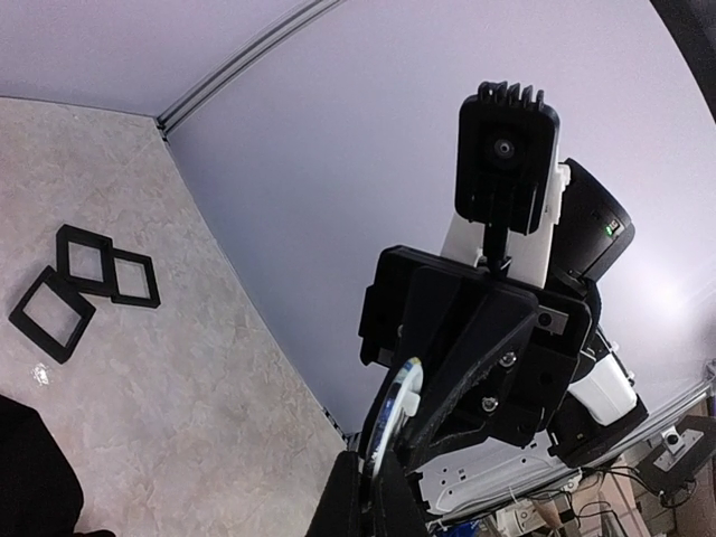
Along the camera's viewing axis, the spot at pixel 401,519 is 6.5 centimeters out.
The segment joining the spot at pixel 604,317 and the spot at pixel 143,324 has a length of 72.4 centimeters.
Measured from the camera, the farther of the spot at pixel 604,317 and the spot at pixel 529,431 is the spot at pixel 604,317.
